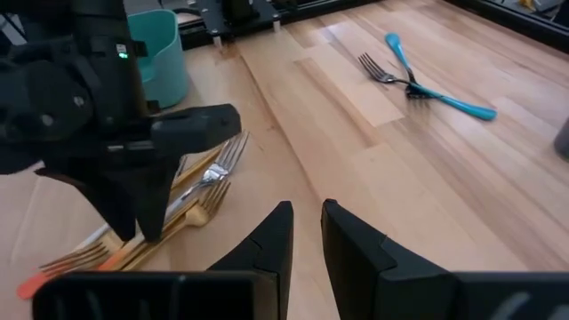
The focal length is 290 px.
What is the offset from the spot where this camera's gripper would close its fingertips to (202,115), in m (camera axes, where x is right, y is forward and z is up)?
(-0.055, 0.049, 0.044)

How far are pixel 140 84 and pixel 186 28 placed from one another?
369 mm

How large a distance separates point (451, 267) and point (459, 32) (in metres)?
0.388

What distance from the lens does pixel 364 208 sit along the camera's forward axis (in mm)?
252

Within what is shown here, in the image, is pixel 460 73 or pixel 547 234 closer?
pixel 547 234

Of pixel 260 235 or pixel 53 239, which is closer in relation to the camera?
pixel 260 235

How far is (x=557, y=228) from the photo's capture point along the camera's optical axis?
22.4 cm

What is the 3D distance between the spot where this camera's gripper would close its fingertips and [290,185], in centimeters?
16.8

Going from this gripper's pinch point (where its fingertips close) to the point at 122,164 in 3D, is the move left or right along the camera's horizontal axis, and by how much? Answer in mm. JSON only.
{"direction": "left", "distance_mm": 111}

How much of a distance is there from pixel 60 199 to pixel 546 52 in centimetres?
61.6

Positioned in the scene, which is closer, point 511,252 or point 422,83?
point 511,252

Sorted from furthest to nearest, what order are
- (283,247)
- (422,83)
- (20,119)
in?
(422,83) > (20,119) > (283,247)

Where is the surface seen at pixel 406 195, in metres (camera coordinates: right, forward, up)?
(0.111, 0.257, -0.030)

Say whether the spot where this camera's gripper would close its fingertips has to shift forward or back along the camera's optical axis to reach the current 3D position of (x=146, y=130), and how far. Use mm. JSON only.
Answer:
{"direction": "forward", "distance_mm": 74}

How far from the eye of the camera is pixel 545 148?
0.905 feet

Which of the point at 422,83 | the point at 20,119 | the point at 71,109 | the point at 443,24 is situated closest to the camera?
the point at 20,119

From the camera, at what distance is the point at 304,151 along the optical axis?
30.6cm

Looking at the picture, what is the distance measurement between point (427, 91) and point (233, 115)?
10.47 inches

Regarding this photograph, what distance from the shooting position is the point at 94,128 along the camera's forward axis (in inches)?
6.85

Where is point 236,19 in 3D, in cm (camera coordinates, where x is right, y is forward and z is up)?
(-8.0, 49.1, 24.5)

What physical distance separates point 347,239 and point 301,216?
179 millimetres

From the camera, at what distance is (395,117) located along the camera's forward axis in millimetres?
326

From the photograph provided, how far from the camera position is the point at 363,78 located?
1.258 feet

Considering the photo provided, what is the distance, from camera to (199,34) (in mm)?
487

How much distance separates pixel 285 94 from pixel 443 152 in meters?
0.197

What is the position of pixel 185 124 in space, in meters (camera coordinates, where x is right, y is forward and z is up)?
(-0.053, 0.156, 0.020)

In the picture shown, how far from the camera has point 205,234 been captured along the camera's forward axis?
0.251 m
